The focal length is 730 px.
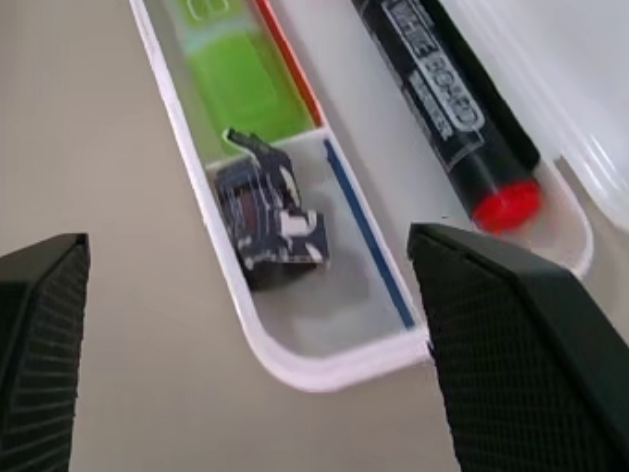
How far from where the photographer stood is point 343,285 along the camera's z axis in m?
0.20

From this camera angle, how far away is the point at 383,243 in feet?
0.62

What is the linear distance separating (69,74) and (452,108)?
137 mm

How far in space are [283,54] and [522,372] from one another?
0.15 metres

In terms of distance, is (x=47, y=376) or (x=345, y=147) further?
(x=345, y=147)

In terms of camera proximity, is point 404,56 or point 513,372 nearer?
point 513,372

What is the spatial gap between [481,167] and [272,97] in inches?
2.22

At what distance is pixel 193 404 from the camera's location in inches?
7.74

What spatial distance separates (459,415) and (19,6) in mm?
241

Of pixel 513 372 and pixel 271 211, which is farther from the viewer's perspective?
pixel 271 211

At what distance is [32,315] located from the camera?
0.07 m

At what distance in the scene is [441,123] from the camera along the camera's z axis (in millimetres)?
192

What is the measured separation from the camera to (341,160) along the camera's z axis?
19.5 centimetres

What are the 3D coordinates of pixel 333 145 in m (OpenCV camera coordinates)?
(0.005, -0.024, 0.196)

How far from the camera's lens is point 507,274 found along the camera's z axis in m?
0.08

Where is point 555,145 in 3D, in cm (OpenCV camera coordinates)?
(5.9, -2.3, 18.9)

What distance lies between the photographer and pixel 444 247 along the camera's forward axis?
0.324 feet

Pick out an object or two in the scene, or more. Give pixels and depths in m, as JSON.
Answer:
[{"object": "light green marker", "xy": [213, 0], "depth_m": 0.211}, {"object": "red marker", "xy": [422, 67], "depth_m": 0.199}]
